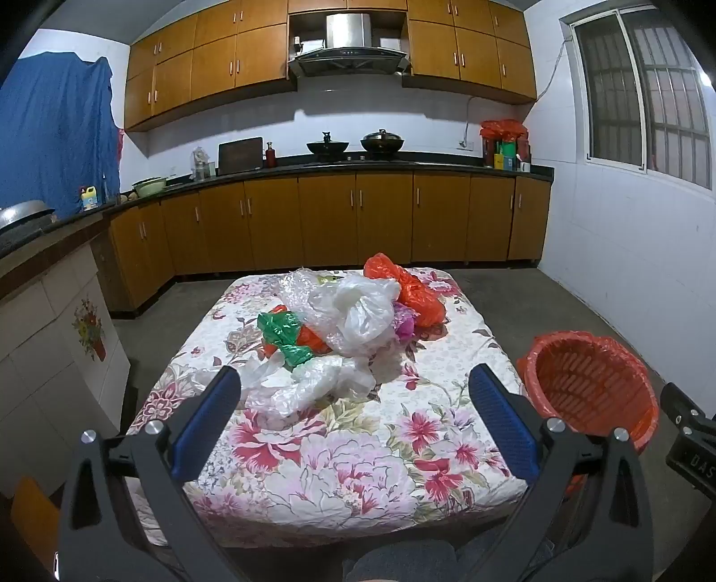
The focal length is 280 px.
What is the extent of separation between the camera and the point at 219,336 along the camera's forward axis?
17.97 inches

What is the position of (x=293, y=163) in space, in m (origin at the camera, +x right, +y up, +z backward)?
(-0.531, 1.087, -2.100)

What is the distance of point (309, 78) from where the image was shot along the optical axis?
1.77 meters

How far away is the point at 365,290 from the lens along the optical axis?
355mm

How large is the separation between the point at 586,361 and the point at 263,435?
573 millimetres

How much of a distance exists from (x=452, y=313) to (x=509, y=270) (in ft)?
5.92

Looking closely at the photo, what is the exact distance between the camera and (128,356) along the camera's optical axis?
1108mm

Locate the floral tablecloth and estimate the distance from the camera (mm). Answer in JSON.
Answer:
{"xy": [358, 448], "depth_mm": 263}

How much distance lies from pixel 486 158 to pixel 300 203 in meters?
1.62

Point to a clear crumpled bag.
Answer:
(309, 385)

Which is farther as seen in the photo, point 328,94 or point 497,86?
point 328,94

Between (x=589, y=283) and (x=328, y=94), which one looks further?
(x=328, y=94)

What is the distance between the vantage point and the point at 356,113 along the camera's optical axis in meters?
1.93

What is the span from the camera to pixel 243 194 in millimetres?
1679

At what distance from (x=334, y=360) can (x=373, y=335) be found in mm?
59

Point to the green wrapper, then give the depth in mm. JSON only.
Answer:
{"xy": [282, 336], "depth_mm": 380}

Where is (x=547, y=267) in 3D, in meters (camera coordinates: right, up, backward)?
(1.559, 0.197, -1.849)

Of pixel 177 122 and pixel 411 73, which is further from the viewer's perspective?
pixel 177 122

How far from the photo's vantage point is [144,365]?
1065 mm

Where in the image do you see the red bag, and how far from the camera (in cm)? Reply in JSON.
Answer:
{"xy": [412, 291], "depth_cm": 45.1}

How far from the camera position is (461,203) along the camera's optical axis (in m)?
1.74
